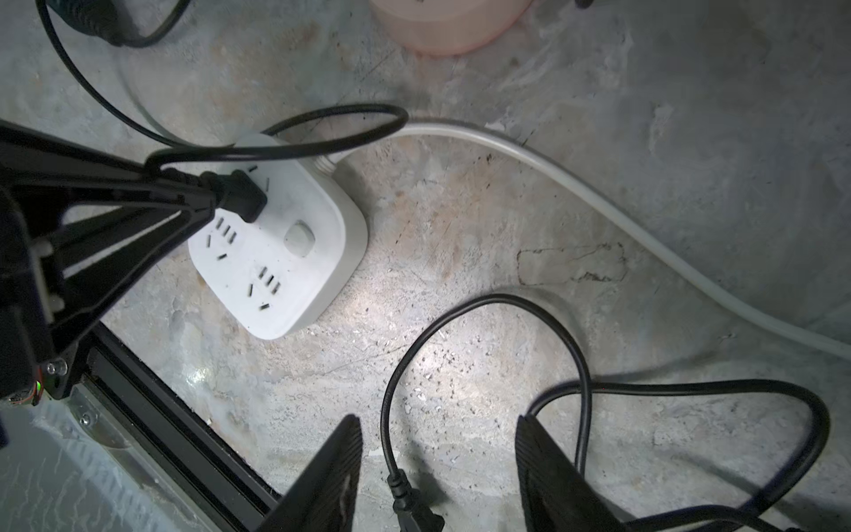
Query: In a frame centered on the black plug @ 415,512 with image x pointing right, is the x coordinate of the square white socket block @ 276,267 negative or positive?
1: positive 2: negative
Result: 2
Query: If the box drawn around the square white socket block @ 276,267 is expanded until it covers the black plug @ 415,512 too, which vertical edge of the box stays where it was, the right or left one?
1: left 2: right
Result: 1
